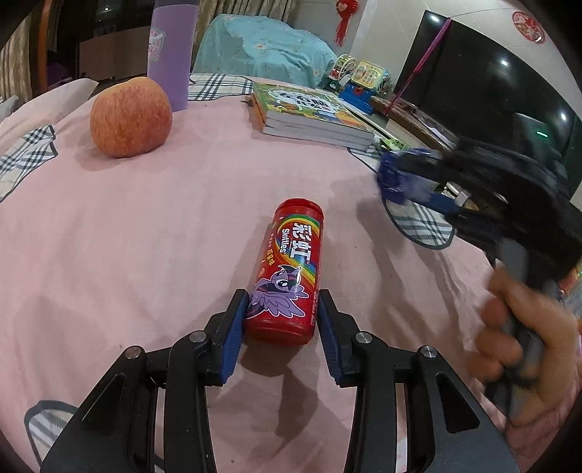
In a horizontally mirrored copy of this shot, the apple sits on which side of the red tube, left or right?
Right.
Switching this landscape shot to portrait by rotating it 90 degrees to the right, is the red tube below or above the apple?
Below.
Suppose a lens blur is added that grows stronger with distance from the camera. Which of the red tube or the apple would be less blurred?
The red tube.
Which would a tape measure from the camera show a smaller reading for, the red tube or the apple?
The red tube.
